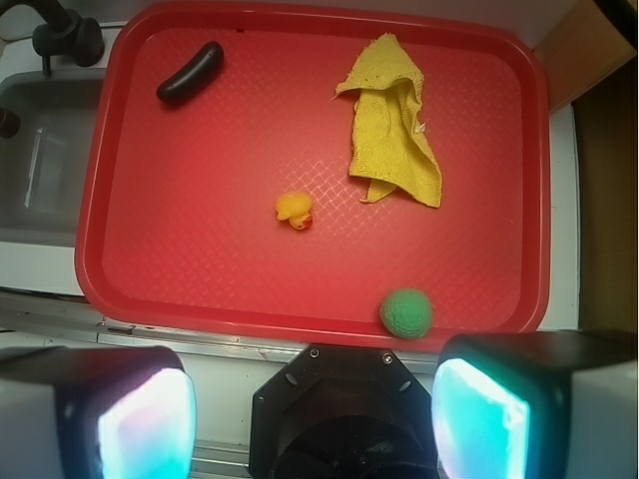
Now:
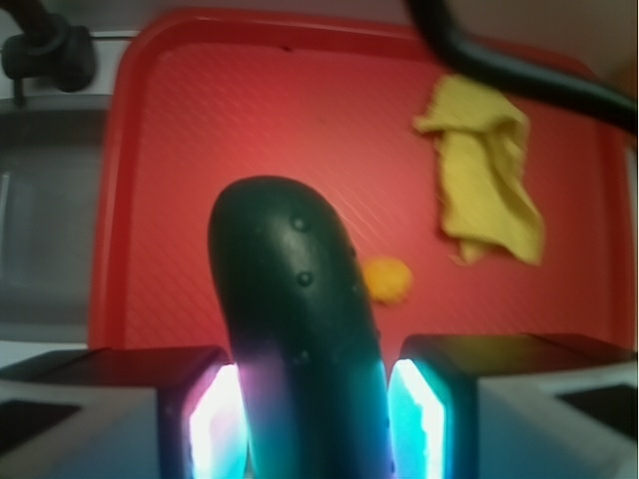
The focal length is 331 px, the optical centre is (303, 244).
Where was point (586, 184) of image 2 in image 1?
[501, 141]
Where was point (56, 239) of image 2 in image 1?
[66, 170]
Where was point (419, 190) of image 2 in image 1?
[335, 140]
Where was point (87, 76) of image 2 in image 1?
[96, 54]
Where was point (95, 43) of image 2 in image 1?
[103, 31]
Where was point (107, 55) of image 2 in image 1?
[110, 39]
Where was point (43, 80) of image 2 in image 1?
[65, 57]
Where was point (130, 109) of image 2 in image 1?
[120, 77]
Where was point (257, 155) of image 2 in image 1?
[208, 111]
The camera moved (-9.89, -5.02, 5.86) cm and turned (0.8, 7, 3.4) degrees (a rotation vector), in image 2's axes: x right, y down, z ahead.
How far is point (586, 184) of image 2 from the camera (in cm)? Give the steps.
Match in image 1: (501, 141)
Lens distortion: too large to triangulate
Depth by eye: about 26.0 cm
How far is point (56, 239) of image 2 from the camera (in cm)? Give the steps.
Match in image 1: (66, 170)
Lens distortion: too large to triangulate
Depth by eye: about 22.1 cm
